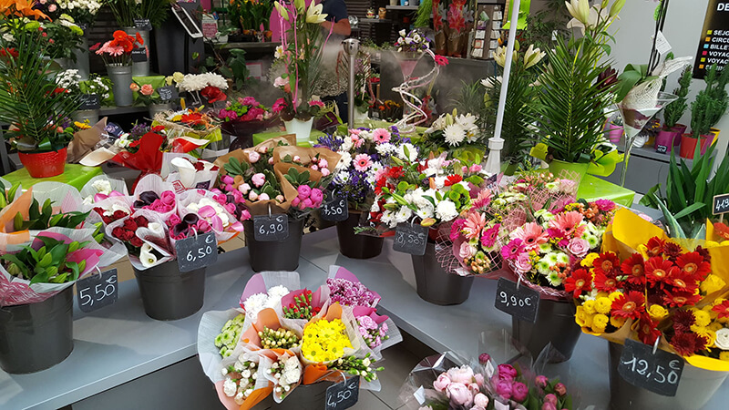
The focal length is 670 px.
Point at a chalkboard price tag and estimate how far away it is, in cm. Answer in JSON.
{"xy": [651, 368], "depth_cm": 138.9}
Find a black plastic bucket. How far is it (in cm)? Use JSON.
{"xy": [549, 330], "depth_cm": 163.6}
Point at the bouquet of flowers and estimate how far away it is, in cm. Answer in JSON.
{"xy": [362, 161], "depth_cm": 211.7}
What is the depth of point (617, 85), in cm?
206.4
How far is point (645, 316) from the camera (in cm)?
139.3
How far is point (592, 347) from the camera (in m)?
1.789
